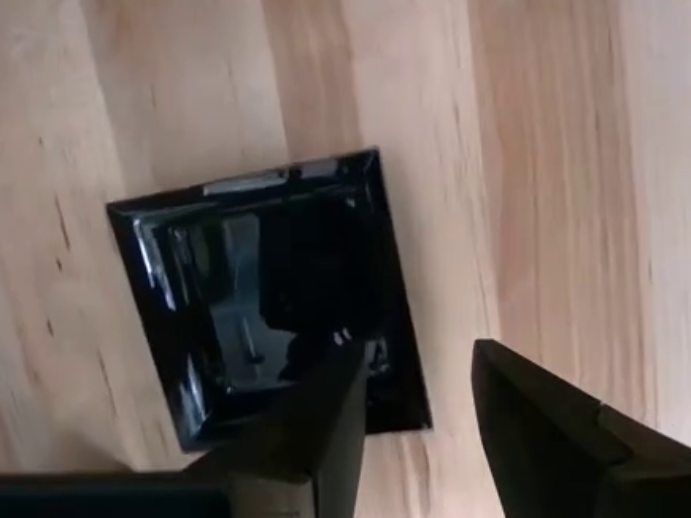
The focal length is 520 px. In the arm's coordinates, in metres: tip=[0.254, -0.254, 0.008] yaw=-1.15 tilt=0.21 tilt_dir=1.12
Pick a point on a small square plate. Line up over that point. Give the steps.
Small square plate: at (262, 294)
Going straight down, the gripper lands at: (430, 331)
Error right in the picture ≈ -0.041 m
Error up in the picture ≈ 0.009 m
Picture right, in the arm's axes = (cos(yaw), sin(yaw)) = (cos(-1.15), sin(-1.15)) = (0.408, -0.913)
Picture up, in the arm's axes = (-sin(yaw), cos(yaw)) = (0.913, 0.408)
Move = error right × picture right + error up × picture up = -0.041 × (0.408, -0.913) + 0.009 × (0.913, 0.408) = (-0.009, 0.041) m
Goal = tip + move = (0.254, -0.254) + (-0.009, 0.041) = (0.245, -0.213) m
Distance to move = √((-0.009)² + 0.041²) = 0.042 m
Lined up before moving (within 0.02 m)? 0.042 ≥ 0.02, so no
